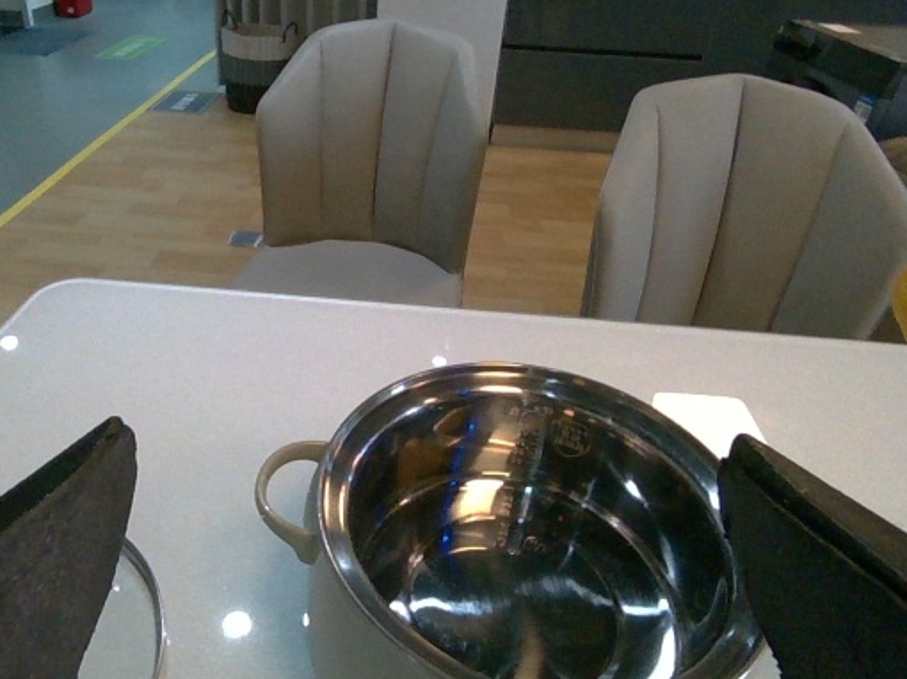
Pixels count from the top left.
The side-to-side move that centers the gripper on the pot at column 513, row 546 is 9.2 cm right.
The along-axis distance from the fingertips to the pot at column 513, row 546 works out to 24.1 cm.
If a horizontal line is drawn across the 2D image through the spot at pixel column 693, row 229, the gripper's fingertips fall below it.
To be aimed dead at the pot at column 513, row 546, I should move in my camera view down.
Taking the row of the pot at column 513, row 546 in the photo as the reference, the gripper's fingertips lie above it.
